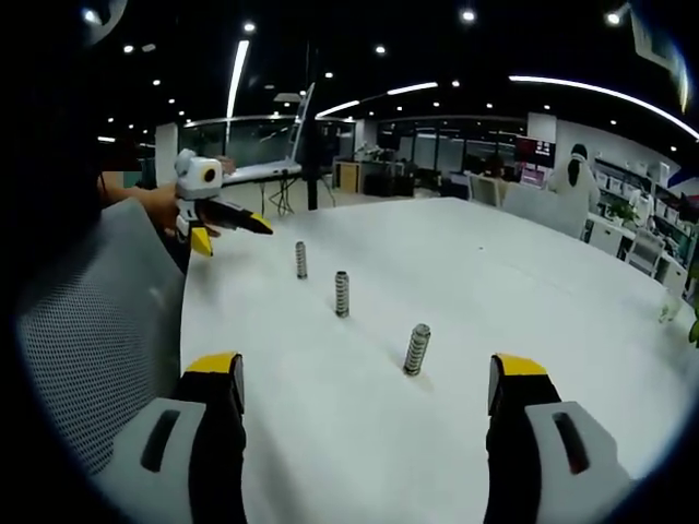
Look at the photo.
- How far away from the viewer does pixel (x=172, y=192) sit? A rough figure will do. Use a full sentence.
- Looking through the camera, pixel (x=172, y=192) is about 28 cm away.
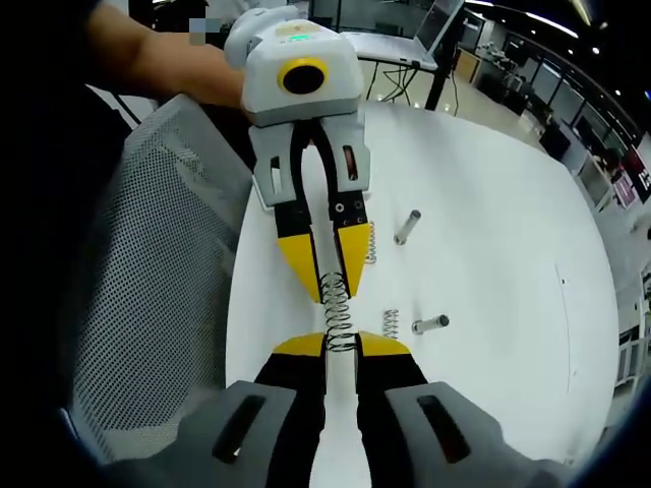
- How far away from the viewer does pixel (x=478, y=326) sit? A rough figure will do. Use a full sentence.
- Looking through the camera, pixel (x=478, y=326) is about 21 cm away.
